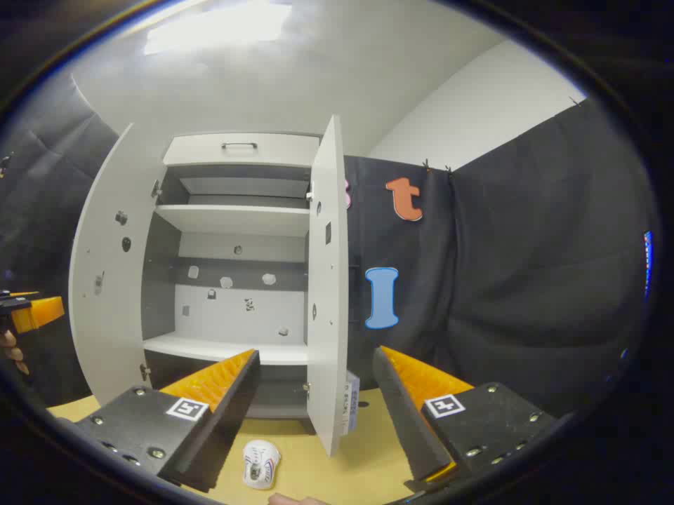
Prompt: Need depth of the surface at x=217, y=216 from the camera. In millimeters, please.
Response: 600 mm

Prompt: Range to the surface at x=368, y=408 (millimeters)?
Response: 718 mm

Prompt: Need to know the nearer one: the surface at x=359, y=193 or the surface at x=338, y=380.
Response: the surface at x=338, y=380

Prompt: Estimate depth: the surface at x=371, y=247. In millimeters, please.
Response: 1035 mm

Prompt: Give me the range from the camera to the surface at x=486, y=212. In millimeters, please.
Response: 925 mm

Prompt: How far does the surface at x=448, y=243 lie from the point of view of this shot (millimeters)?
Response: 1097 mm

